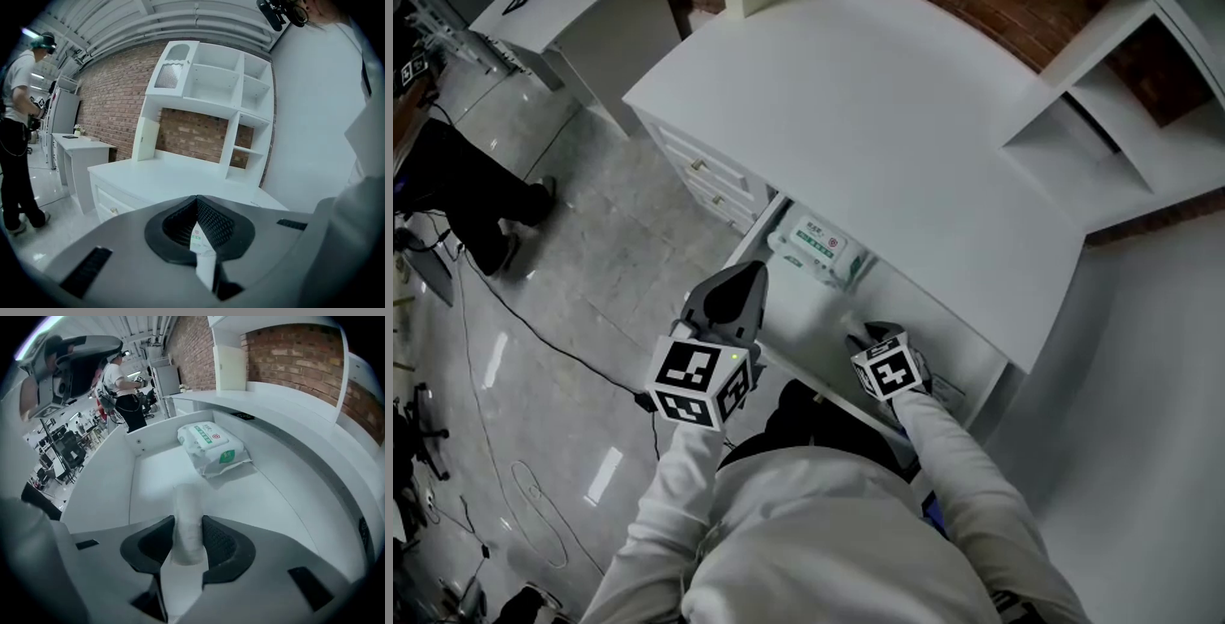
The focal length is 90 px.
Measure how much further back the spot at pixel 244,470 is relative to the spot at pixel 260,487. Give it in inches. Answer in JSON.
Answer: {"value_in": 1.2}
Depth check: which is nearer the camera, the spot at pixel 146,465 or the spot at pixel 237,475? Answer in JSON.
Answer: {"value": "spot at pixel 237,475"}
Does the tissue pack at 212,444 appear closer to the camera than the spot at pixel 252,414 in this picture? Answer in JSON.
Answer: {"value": false}
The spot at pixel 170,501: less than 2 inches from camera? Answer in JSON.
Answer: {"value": false}
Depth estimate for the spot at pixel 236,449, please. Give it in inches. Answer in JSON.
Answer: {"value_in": 6.4}
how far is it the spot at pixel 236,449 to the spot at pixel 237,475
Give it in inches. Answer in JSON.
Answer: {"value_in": 2.0}
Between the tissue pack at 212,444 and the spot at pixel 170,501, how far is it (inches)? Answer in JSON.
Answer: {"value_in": 5.3}
